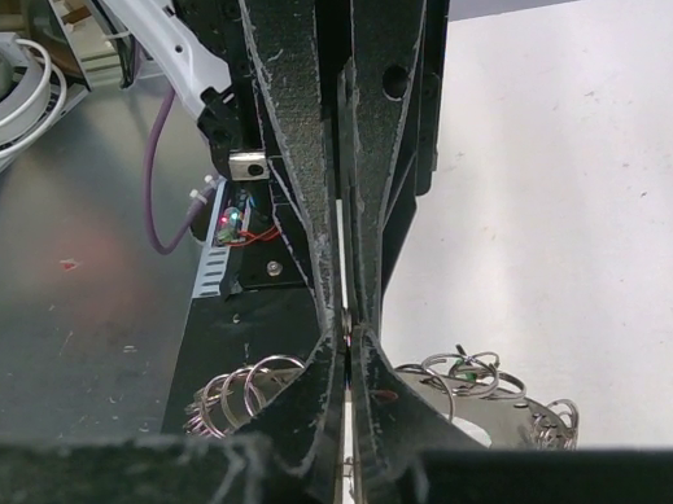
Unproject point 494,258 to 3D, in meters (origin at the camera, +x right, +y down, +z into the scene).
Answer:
(0.131, 0.006, 0.460)

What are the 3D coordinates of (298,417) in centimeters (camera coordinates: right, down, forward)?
(-0.6, 2.6, 8.6)

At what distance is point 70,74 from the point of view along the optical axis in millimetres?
745

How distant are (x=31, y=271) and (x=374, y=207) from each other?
0.54 m

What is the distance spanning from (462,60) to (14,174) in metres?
0.55

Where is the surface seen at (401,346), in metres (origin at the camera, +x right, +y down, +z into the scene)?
(0.051, 0.074, 0.432)

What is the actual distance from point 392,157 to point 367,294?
0.04 m

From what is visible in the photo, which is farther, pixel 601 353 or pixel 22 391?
pixel 22 391

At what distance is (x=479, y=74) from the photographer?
597 mm

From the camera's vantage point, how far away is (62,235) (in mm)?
606

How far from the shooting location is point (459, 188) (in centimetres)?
51.2

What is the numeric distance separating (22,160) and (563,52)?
0.65 meters

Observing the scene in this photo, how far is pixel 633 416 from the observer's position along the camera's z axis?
360 millimetres

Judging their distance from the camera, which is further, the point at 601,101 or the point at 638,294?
the point at 601,101

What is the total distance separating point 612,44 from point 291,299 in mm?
423

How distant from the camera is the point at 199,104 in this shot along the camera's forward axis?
0.43 m

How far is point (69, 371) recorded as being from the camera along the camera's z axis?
19.58 inches

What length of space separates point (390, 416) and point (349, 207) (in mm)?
82

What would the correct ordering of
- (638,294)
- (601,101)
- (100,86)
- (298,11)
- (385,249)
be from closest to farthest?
(298,11) < (385,249) < (638,294) < (601,101) < (100,86)

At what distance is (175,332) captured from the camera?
1.621ft

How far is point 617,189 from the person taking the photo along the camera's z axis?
469mm

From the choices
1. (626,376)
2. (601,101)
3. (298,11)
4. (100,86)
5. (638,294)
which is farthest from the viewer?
(100,86)

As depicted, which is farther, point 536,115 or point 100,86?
point 100,86
